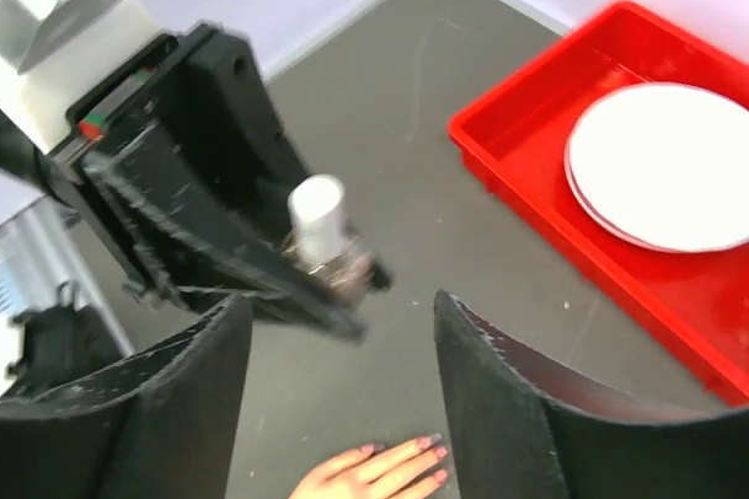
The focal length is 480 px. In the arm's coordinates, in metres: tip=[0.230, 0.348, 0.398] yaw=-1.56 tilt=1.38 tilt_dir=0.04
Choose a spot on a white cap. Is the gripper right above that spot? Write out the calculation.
White cap: pixel (315, 202)
Where the gripper would land: (403, 439)
Error right in the image: about -0.009 m
Error up in the image: about 0.034 m
Image right, in the arm's axes = (cos(yaw), sin(yaw)) = (cos(-1.56), sin(-1.56)) = (0.011, -1.000)
Image up, in the arm's axes = (-sin(yaw), cos(yaw)) = (1.000, 0.011)
Move = error right * image right + error up * image up = -0.009 * (0.011, -1.000) + 0.034 * (1.000, 0.011) = (0.034, 0.009) m
Target = tip + move = (0.230, 0.348) + (0.034, 0.009) = (0.264, 0.357) m
Length of the move = sqrt(0.034^2 + 0.009^2) = 0.035 m
Lined up (within 0.02 m)? 0.035 >= 0.02, so no
